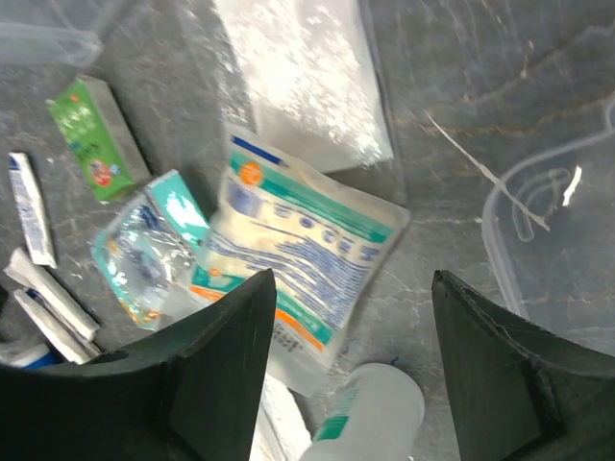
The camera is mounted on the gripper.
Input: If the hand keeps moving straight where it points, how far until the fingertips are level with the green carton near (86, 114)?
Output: 10.1 centimeters
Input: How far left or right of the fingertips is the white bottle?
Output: 0.7 centimeters right
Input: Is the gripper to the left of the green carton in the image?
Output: no
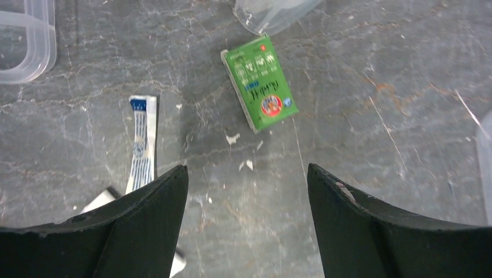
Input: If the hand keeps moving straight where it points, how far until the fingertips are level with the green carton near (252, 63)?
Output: 6.7 centimeters
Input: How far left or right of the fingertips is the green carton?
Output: 0.4 centimeters right
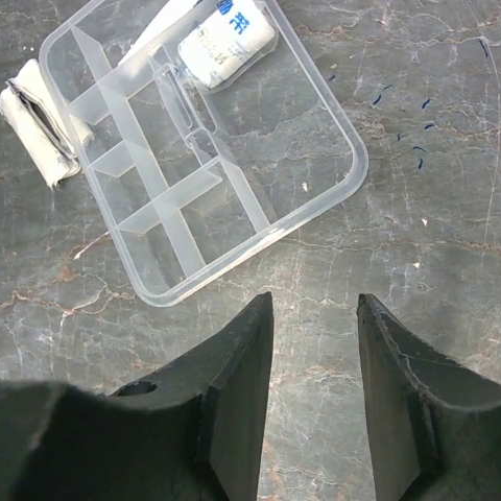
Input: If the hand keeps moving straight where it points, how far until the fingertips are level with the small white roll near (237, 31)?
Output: 17.6 centimeters
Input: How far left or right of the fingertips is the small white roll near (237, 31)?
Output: 4.5 centimeters left
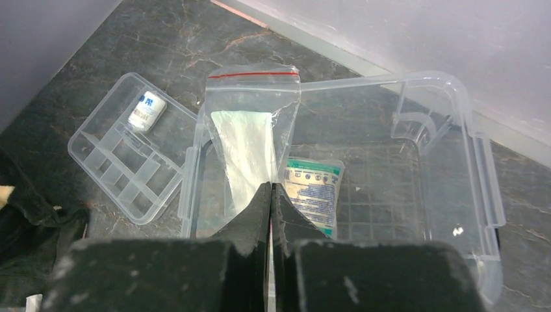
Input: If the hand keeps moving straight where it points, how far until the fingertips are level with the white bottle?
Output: 22.0 centimeters
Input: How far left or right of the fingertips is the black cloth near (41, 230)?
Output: 32.1 centimeters left
